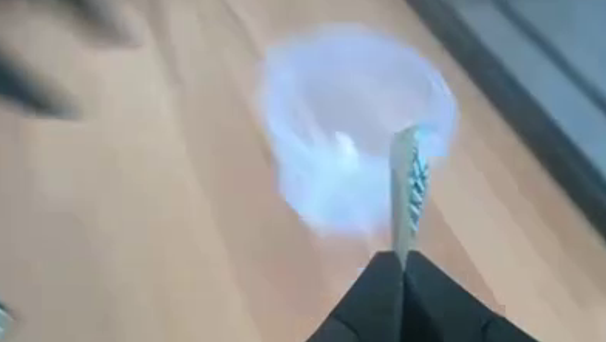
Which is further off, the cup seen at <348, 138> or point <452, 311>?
The cup seen at <348, 138>
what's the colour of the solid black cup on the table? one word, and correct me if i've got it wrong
white
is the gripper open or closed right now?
closed, pinching something thin
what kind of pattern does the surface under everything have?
light wood grain
